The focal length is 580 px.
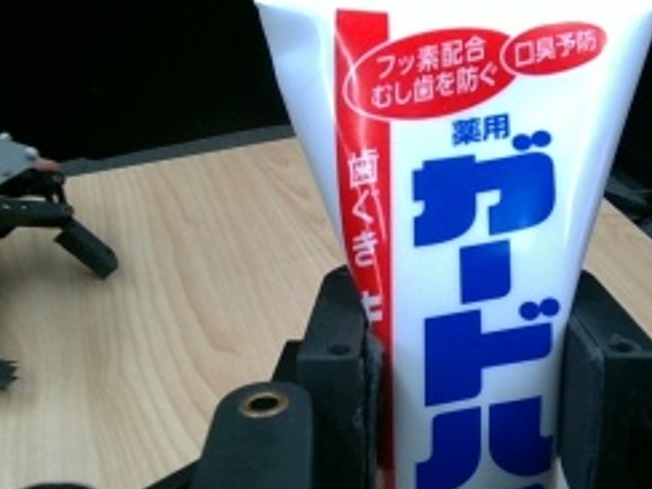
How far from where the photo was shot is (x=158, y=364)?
363mm

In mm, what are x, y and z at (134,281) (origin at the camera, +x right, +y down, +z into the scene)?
(-128, 26, 415)

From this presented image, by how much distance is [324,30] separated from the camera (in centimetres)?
7.3

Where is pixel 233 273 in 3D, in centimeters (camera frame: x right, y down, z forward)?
(-6.3, 2.1, 42.1)

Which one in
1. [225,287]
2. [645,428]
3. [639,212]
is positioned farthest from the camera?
[639,212]

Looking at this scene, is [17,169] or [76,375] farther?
[76,375]

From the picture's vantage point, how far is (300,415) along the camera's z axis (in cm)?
6.6

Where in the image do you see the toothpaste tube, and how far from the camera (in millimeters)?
(471, 276), 78 millimeters

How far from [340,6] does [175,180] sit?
0.447 meters

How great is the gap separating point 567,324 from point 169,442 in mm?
288

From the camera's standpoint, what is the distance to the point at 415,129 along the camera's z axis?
0.241 feet

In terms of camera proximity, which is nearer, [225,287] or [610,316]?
[610,316]

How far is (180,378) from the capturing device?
355 millimetres

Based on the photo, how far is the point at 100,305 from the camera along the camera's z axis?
0.399 meters

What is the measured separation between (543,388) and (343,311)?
0.103ft

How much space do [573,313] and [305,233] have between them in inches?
14.87

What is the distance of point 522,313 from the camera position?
78 mm

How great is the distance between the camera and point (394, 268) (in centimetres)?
7.9
